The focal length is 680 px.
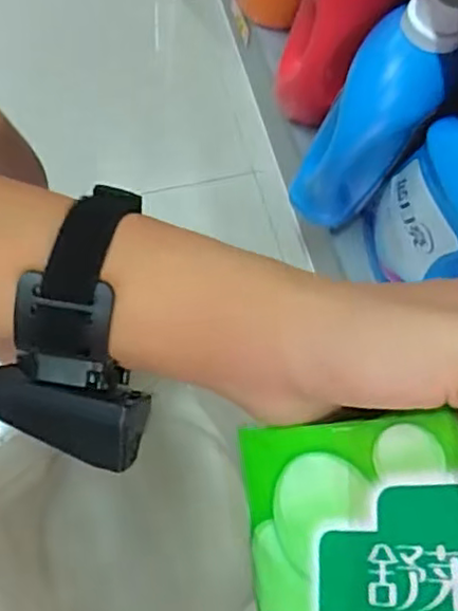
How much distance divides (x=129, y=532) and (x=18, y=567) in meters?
0.13

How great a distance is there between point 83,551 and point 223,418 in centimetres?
21.8

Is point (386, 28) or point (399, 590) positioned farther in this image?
point (386, 28)

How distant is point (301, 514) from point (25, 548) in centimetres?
59.9

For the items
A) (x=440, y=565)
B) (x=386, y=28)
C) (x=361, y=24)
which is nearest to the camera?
(x=440, y=565)

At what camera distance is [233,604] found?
2.585ft

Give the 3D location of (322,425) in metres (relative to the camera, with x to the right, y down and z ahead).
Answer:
(0.033, 0.043, 0.264)

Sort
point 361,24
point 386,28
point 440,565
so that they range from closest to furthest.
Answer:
point 440,565, point 386,28, point 361,24

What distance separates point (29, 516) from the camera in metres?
0.78

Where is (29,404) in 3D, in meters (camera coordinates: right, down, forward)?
(-0.081, 0.039, 0.276)

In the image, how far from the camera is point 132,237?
0.814ft

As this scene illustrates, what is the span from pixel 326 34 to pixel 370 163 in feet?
0.54

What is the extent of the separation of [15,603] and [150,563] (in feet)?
0.50

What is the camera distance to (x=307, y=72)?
797 millimetres

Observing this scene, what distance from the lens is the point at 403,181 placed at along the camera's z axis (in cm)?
72.0

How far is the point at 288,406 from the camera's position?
0.26 metres

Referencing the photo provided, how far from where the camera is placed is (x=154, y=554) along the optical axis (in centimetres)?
80.6

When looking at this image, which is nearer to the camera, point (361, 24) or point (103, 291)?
point (103, 291)

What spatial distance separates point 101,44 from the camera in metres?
1.56

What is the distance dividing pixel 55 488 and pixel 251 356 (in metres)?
0.60

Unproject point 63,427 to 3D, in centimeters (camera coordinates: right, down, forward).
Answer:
(-6.7, 4.8, 27.6)

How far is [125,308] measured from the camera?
24.7 centimetres

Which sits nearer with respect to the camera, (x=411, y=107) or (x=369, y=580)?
(x=369, y=580)
